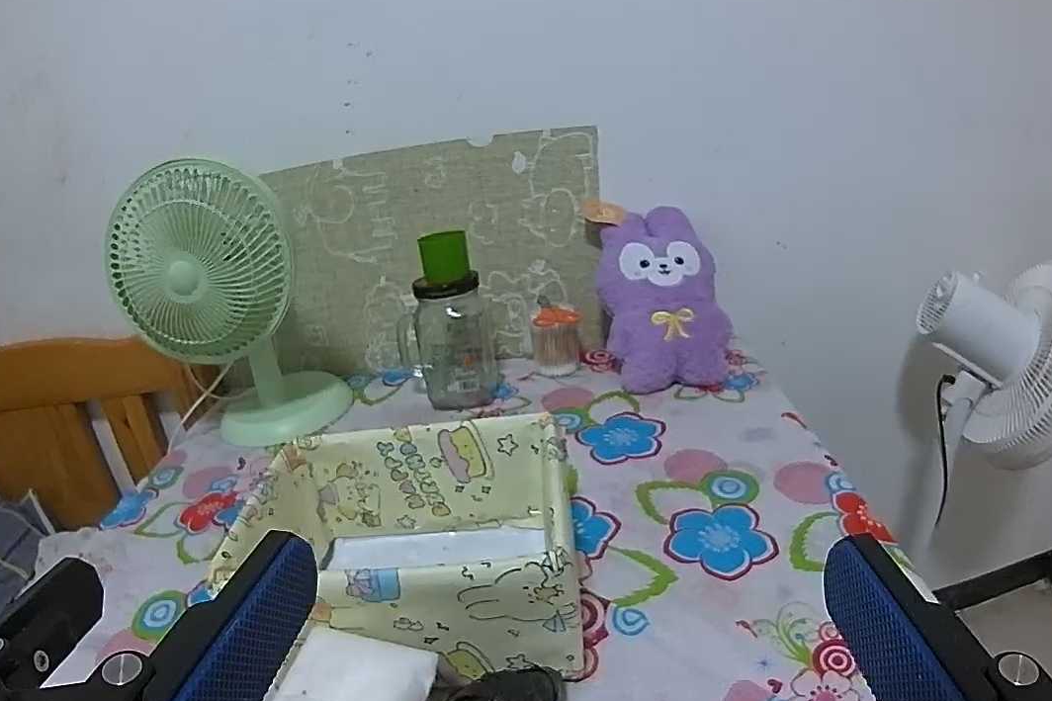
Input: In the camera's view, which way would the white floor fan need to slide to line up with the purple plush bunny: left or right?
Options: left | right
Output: left
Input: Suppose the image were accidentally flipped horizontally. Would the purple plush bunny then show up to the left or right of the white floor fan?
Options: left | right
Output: right
